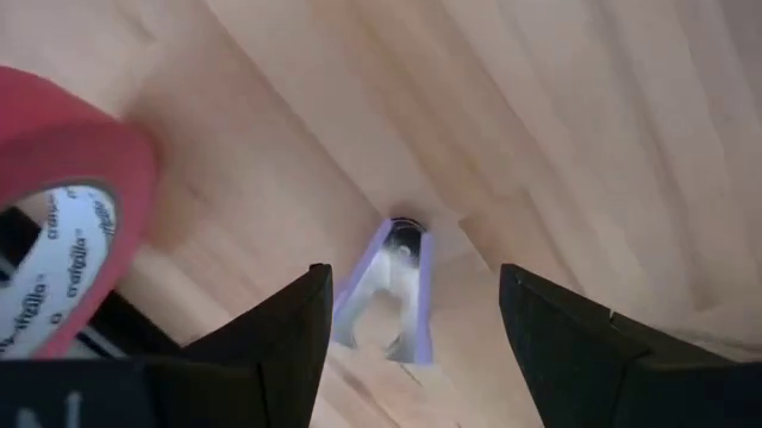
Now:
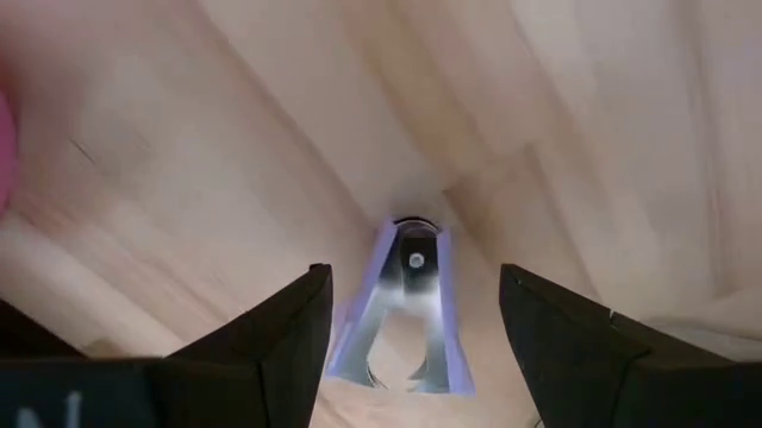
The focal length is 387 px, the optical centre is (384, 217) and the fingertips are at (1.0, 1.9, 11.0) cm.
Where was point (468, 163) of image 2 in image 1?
[475, 198]
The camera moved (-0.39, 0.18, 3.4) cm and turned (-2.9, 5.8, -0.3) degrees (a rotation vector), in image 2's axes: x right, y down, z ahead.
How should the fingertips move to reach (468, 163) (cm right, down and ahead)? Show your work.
Same point in image 1: (475, 198)
Lens distortion: small
With the camera's turn undone = (475, 198) rotated by (2.9, -5.8, 0.3) degrees = (435, 179)
Shift in x = 435 − 468 = -33 px
Pixels from centre = 435 − 384 = 51 px
Depth = (focal length × move right − pixels from centre × move ahead) / shift = (387 × (-0.39) − 51 × 3.4) / (-33) = (-150.93 − 173.4) / (-33) = -324.33 / (-33) = 9.8 cm
Right of the camera = (x − centre x) × depth / focal length = (468 − 384) × 9.8 / 387 = 2.1 cm
Down from the camera = (y − centre y) × depth / focal length = (163 − 217) × 9.8 / 387 = -1.4 cm
From the fingertips = (right, down, depth) − fingertips = (2.1, -1.4, 9.8) − (1.0, 1.9, 11.0) = (1.1, -3.3, -1.2) cm
Would closing now pinch that exact spot? no
